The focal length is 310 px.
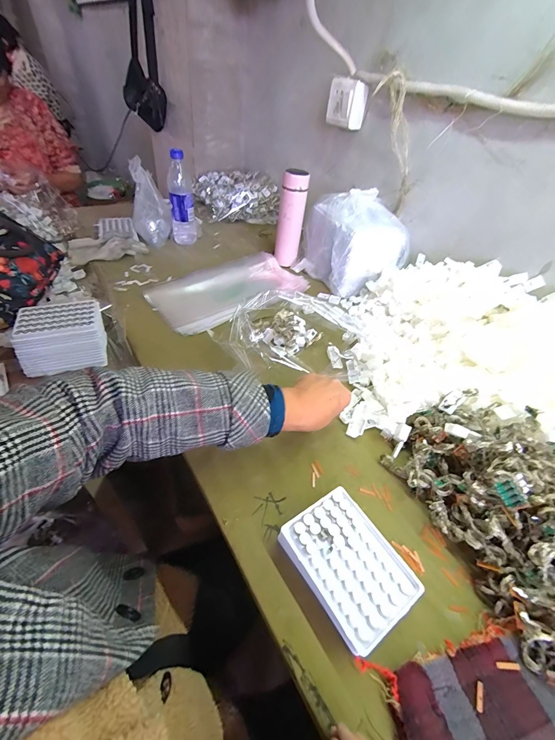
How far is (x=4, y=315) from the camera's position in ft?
1.895

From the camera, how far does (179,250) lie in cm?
86.5

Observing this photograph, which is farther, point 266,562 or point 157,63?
point 157,63

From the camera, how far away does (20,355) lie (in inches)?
20.34

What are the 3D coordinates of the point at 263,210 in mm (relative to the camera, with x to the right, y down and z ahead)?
(-48, -536, 1032)

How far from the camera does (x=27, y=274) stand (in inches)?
24.22

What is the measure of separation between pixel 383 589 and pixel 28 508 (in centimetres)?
33.4

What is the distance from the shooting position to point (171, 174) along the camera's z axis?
0.786 meters

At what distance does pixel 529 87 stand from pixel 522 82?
0.045 ft

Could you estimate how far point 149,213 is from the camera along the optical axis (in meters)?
0.831

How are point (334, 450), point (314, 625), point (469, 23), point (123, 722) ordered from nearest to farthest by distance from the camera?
1. point (123, 722)
2. point (314, 625)
3. point (334, 450)
4. point (469, 23)

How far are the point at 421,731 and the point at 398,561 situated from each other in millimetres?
123

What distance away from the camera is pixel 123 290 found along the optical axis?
0.690 m

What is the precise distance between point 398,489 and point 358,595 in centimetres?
15.7

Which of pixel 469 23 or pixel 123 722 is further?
pixel 469 23

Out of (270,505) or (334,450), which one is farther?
(334,450)

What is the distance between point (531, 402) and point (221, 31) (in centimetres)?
125.3

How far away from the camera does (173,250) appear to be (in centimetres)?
85.8

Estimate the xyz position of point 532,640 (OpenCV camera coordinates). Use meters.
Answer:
(0.248, 0.263, 0.300)

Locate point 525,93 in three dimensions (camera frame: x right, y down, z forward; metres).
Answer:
(0.403, -0.448, 0.500)

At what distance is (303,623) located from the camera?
1.021ft

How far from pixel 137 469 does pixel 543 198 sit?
118.0 cm

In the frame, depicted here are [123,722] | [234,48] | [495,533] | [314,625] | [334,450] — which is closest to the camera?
[123,722]
